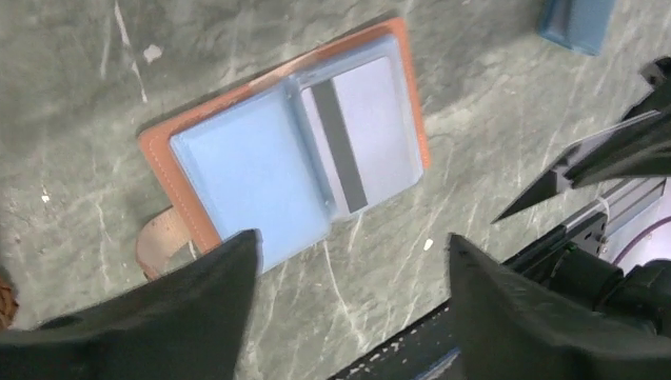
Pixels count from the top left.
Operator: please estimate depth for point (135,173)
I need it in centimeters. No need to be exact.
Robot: Maybe 22 centimeters.
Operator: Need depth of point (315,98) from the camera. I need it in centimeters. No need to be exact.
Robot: About 24 centimeters from the camera.
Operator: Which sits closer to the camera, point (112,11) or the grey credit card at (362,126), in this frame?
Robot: Point (112,11) is nearer the lens.
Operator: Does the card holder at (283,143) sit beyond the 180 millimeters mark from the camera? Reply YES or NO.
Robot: YES
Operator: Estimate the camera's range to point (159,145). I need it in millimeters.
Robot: I'd estimate 218 millimeters.
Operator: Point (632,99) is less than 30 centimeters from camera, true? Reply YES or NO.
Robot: NO
